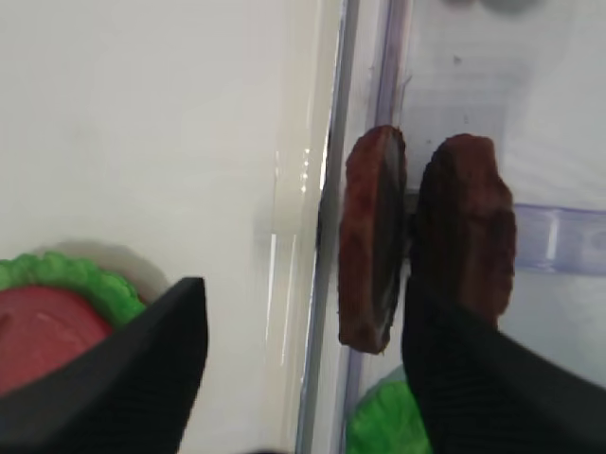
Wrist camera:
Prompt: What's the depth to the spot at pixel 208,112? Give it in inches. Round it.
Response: 9 in.

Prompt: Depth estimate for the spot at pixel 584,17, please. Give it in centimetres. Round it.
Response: 22 cm.

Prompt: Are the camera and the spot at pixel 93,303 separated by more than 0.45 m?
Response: No.

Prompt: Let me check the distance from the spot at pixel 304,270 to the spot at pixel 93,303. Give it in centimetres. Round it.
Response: 11 cm.

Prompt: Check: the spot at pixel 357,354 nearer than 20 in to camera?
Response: Yes.

